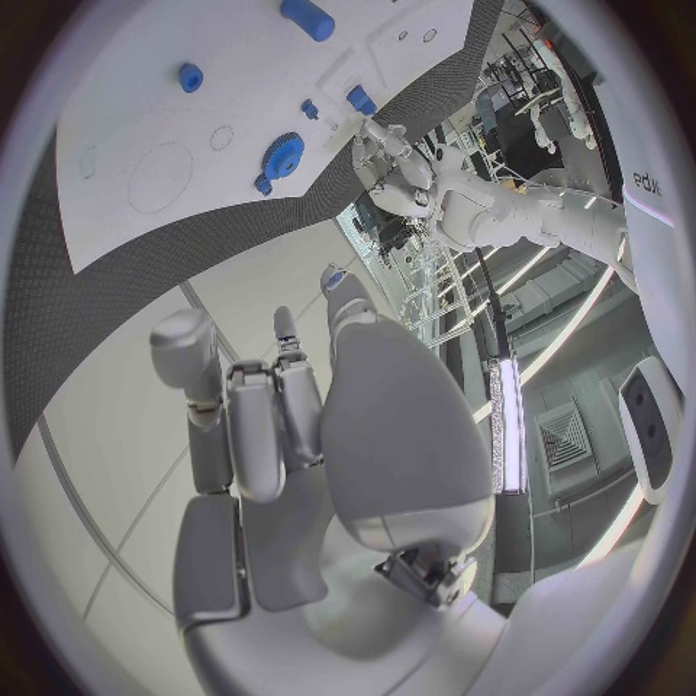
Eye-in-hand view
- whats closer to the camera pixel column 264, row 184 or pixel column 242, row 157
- pixel column 242, row 157
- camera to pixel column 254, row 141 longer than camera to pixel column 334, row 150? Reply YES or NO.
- NO
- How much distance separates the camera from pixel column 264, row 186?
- roughly 216 millimetres
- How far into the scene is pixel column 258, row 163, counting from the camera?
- roughly 199 millimetres
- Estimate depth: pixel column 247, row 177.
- roughly 207 millimetres
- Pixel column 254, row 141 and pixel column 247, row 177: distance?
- roughly 54 millimetres
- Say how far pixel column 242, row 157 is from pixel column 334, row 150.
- roughly 203 millimetres
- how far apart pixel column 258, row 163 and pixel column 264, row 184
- roughly 26 millimetres
